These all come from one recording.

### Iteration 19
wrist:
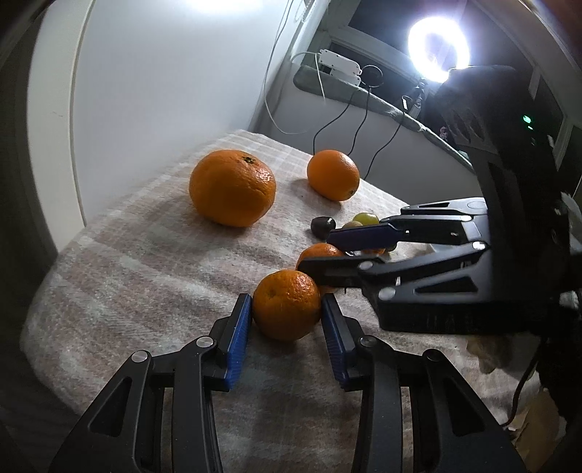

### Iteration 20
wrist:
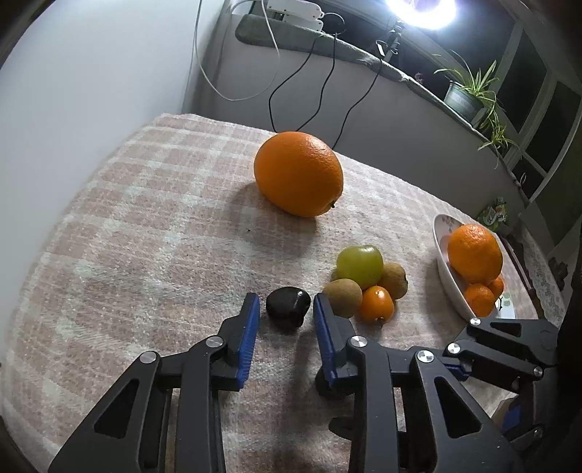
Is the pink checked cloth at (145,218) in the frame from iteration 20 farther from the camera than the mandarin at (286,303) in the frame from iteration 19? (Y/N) Y
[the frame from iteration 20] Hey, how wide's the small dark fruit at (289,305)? 2.3 centimeters
